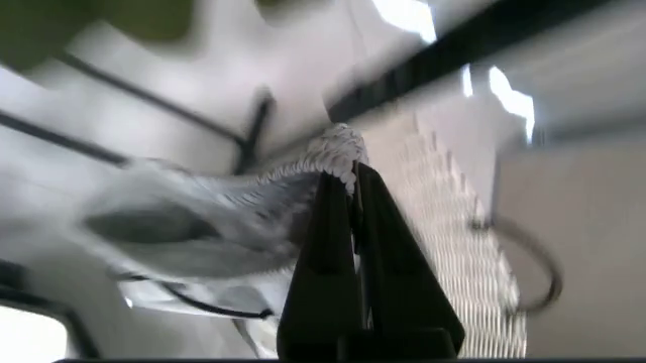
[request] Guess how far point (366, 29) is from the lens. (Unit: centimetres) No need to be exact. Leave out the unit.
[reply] 96
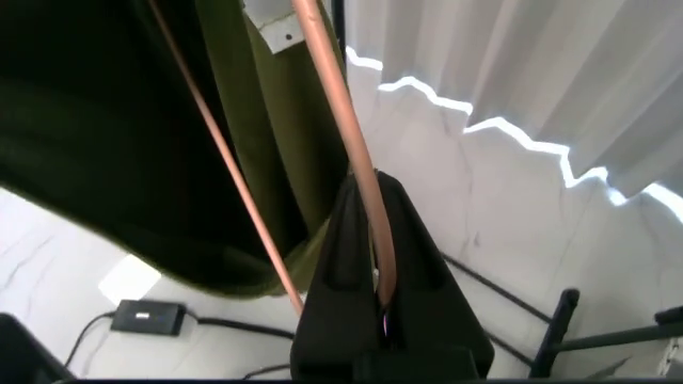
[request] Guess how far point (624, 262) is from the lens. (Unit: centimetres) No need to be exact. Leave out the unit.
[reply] 109
